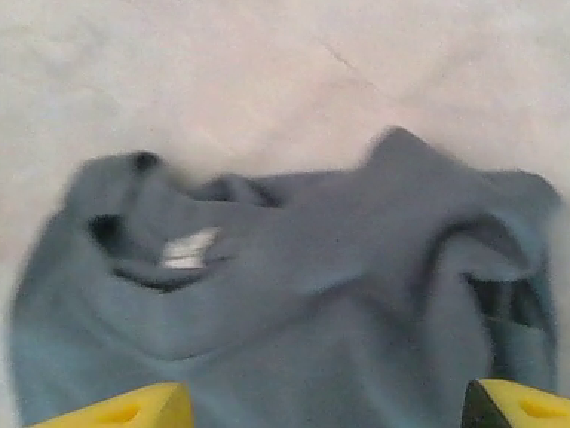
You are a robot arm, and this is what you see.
Determine whether the point at (426, 9) or the point at (564, 51) is closer to the camera.
1: the point at (426, 9)
2: the point at (564, 51)
Answer:
2
Determine whether the point at (107, 332) or the point at (489, 156) is closer to the camera.
1: the point at (107, 332)
2: the point at (489, 156)
Answer:
2
Determine whether the point at (153, 335) or the point at (213, 158) is closer to the camera.
1: the point at (153, 335)
2: the point at (213, 158)
Answer:
1
